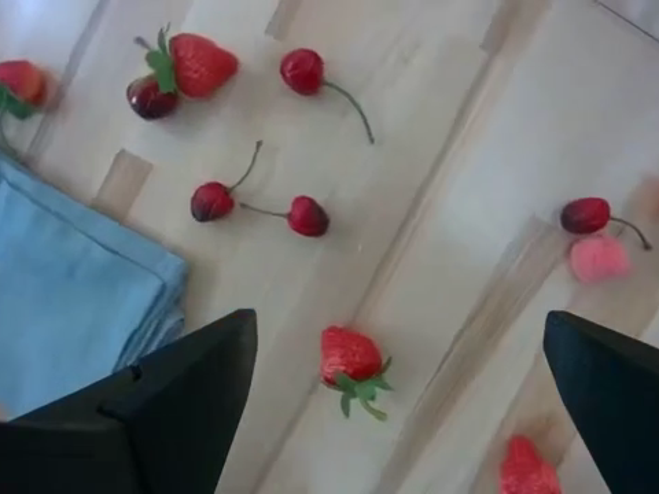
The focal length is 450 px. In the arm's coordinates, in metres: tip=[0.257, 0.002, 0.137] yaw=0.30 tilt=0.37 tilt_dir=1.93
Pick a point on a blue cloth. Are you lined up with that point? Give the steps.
Blue cloth: pixel (29, 297)
Going straight down, the gripper lands at: (387, 291)
Gap right in the image ≈ -0.205 m
Gap up in the image ≈ -0.003 m
Image right, in the arm's axes = (cos(yaw), sin(yaw)) = (cos(0.30), sin(0.30)) = (0.955, 0.296)
Image up, in the arm's axes = (-sin(yaw), cos(yaw)) = (-0.296, 0.955)
Move = gap right × image right + gap up × image up = -0.205 × (0.955, 0.296) + (-0.003) × (-0.296, 0.955) = (-0.195, -0.064) m
Goal = tip + move = (0.257, 0.002) + (-0.195, -0.064) = (0.062, -0.062) m
Distance to move = √((-0.195)² + (-0.064)²) = 0.205 m
Lined up (within 0.02 m)? 0.205 ≥ 0.02, so no
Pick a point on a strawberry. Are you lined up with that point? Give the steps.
Strawberry: pixel (352, 360)
Going straight down, the gripper lands at: (387, 291)
Gap right in the image ≈ -0.019 m
Gap up in the image ≈ -0.033 m
Image right, in the arm's axes = (cos(yaw), sin(yaw)) = (cos(0.30), sin(0.30)) = (0.955, 0.296)
Image up, in the arm's axes = (-sin(yaw), cos(yaw)) = (-0.296, 0.955)
Move = gap right × image right + gap up × image up = -0.019 × (0.955, 0.296) + (-0.033) × (-0.296, 0.955) = (-0.008, -0.037) m
Goal = tip + move = (0.257, 0.002) + (-0.008, -0.037) = (0.249, -0.035) m
Distance to move = √((-0.008)² + (-0.037)²) = 0.038 m
Lined up (within 0.02 m)? 0.038 ≥ 0.02, so no
